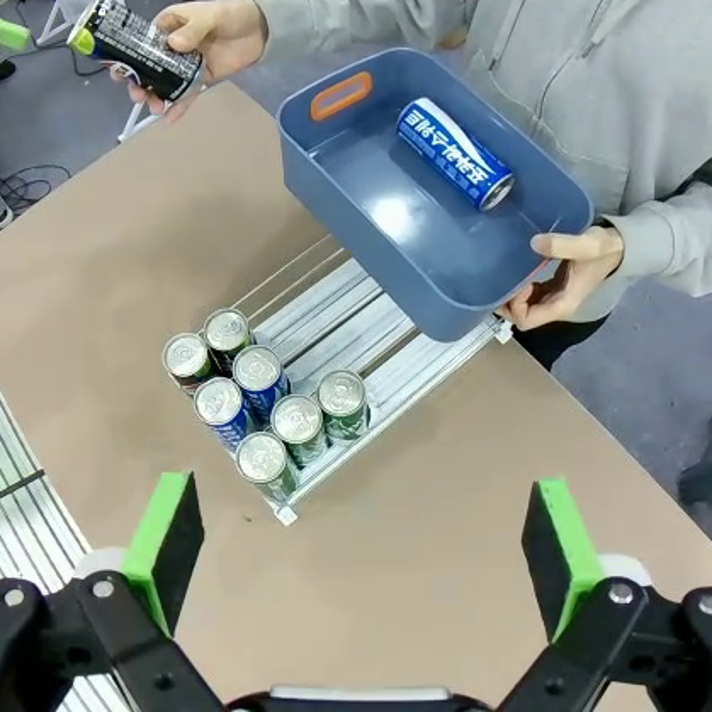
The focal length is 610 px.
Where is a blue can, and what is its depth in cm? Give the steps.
Location: (429, 129)
Endpoints: (438, 169), (470, 136)
Size in pixels = sqrt((470 - 438)^2 + (169 - 136)^2) = 46 px
Real size: about 4.8 cm
Distance = focal length * real size / size in pixels = 610 * 4.8 / 46 = 63.7 cm
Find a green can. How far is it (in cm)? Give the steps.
Location: (342, 393)
Endpoints: (322, 411), (366, 402)
Size in pixels = sqrt((366 - 322)^2 + (411 - 402)^2) = 45 px
Real size: about 4.5 cm
Distance = focal length * real size / size in pixels = 610 * 4.5 / 45 = 61.0 cm
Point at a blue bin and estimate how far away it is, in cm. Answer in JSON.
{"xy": [447, 260], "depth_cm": 61.6}
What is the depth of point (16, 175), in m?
2.066
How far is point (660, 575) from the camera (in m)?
0.652
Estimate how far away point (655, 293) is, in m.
1.818
